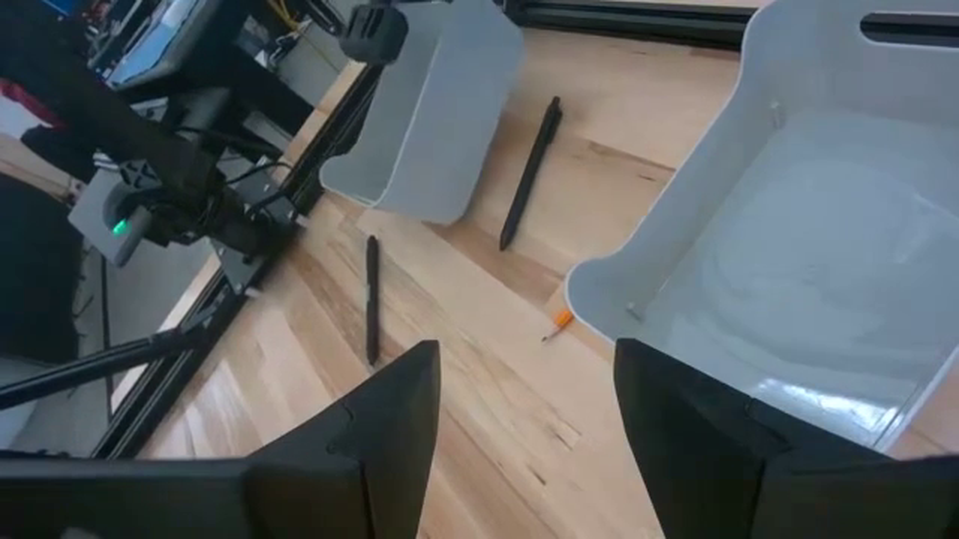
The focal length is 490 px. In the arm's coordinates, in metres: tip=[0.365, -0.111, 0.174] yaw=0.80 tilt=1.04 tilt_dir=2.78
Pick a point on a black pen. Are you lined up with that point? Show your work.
Black pen: at (555, 113)
Where the gripper would land if lowered vertically: (712, 472)
Gap right in the picture ≈ -0.057 m
Gap up in the picture ≈ 0.289 m
Picture right, in the arm's axes = (cos(yaw), sin(yaw)) = (cos(0.80), sin(0.80)) = (0.697, 0.717)
Picture up, in the arm's axes = (-sin(yaw), cos(yaw)) = (-0.717, 0.697)
Move = gap right × picture right + gap up × picture up = -0.057 × (0.697, 0.717) + 0.289 × (-0.717, 0.697) = (-0.247, 0.161) m
Target = tip + move = (0.365, -0.111) + (-0.247, 0.161) = (0.118, 0.050) m
Distance to move = √((-0.247)² + 0.161²) = 0.295 m
Lined up (within 0.02 m)? 0.295 ≥ 0.02, so no
